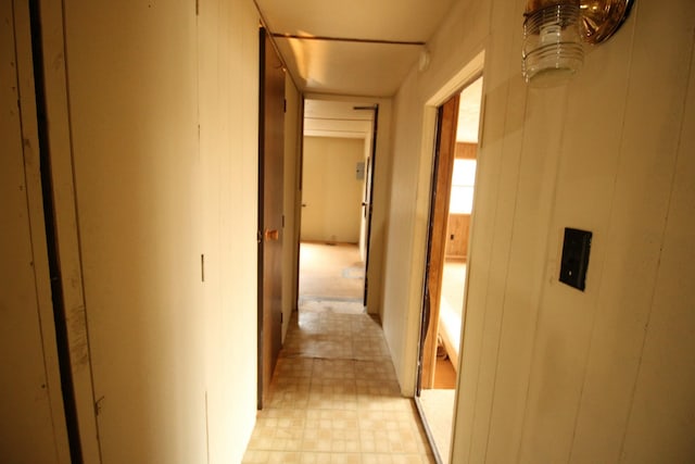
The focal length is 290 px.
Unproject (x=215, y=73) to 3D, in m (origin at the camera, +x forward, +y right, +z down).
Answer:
(1.11, -0.50, -0.60)

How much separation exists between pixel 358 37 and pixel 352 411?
95.6 inches

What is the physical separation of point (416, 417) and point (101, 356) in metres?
1.90

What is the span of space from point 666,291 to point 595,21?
53 centimetres

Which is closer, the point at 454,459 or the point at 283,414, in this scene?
the point at 454,459

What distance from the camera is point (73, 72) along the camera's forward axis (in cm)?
52

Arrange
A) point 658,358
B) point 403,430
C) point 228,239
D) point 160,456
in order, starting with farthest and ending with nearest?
point 403,430 > point 228,239 > point 160,456 > point 658,358

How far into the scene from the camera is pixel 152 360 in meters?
0.78

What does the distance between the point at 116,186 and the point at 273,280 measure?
1.54 metres

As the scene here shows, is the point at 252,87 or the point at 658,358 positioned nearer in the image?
the point at 658,358

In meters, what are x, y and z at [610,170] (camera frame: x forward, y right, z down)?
(0.57, 0.51, -0.12)

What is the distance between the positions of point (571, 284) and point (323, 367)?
2.13 metres

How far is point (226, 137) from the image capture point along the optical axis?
122 centimetres

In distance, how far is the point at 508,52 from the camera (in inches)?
37.4

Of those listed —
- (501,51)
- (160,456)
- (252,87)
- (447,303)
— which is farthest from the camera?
(447,303)

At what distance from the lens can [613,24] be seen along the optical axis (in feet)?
1.86

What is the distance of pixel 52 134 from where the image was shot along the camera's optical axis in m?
0.49

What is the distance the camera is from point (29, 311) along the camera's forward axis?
1.58ft

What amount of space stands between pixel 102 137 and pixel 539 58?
3.01 ft

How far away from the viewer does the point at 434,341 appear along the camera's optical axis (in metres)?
2.16

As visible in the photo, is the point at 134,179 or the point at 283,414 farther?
the point at 283,414

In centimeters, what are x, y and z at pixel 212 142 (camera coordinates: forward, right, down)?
(110, -50, -33)

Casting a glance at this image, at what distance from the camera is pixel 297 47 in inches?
81.4
